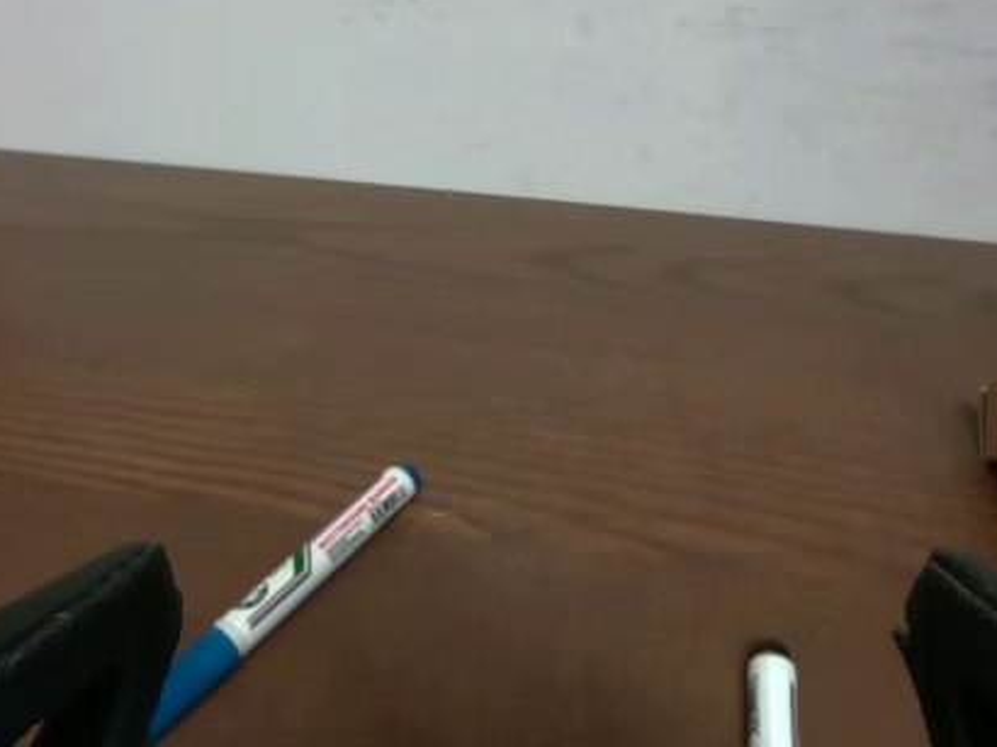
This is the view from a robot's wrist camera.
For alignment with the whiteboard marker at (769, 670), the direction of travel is right.
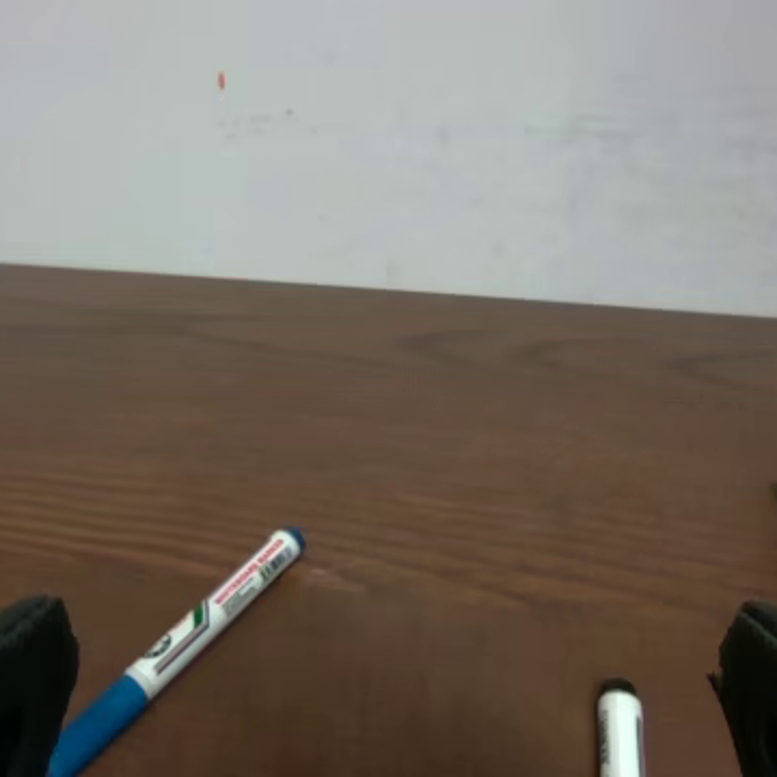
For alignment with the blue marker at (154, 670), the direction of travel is left.
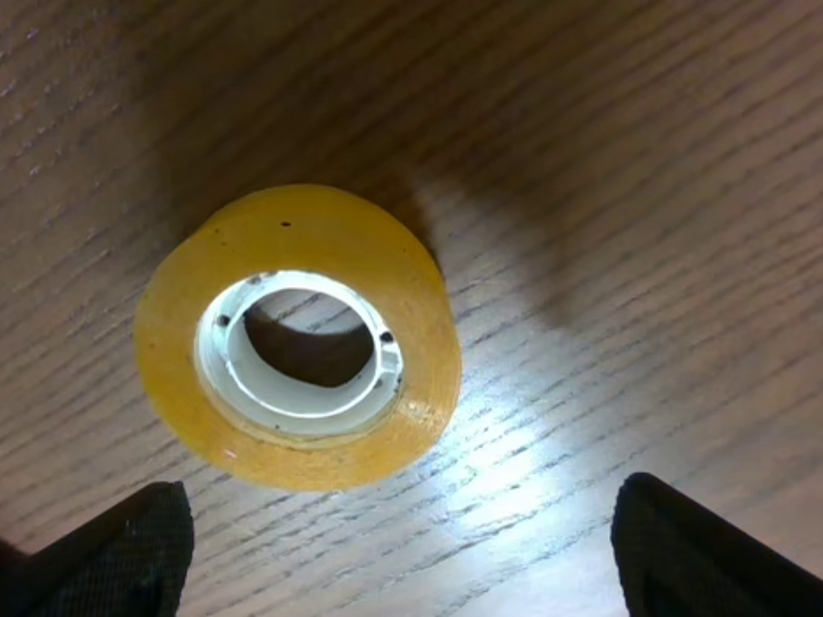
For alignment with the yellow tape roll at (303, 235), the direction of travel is left.
